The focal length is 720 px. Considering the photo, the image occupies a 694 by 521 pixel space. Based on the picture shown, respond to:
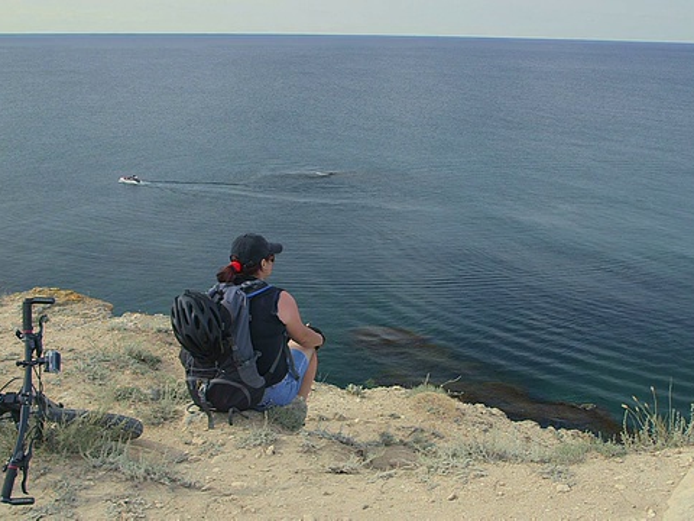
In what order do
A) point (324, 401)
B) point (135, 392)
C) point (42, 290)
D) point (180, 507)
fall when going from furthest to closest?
point (42, 290)
point (324, 401)
point (135, 392)
point (180, 507)

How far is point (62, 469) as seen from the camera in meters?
5.15

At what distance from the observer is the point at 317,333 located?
6.22 m

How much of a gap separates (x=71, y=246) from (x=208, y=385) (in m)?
20.3

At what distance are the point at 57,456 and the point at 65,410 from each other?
43cm

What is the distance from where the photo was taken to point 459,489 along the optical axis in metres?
5.33

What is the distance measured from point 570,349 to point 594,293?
13.6 ft

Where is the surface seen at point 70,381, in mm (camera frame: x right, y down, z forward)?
(-2994, 1307, 7877)

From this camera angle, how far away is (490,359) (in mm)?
16226

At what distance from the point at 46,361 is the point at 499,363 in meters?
12.4

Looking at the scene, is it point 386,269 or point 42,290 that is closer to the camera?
point 42,290

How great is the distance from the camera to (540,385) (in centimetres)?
1493

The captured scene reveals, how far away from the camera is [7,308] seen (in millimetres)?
13012

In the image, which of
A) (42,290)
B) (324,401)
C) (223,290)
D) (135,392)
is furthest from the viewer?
(42,290)

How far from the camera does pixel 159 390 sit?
25.5 feet

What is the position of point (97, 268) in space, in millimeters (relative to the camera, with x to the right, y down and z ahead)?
(-7621, 244, 22241)

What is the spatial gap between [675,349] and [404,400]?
9.28 meters

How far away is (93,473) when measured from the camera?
513 cm

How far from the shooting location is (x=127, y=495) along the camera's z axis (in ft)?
16.1

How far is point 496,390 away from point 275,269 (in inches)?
381

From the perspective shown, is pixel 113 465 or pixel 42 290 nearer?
pixel 113 465

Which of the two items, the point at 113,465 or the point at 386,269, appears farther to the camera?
the point at 386,269

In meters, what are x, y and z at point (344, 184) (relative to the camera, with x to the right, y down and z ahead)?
(-0.09, -3.50, 33.17)
